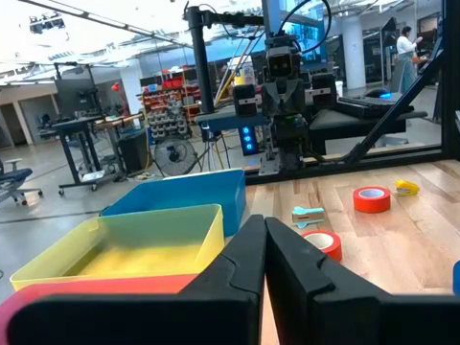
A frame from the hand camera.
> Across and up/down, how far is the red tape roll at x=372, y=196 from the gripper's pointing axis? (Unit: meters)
right: 0.208 / down: 0.147
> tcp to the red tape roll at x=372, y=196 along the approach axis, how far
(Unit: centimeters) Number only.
36.0
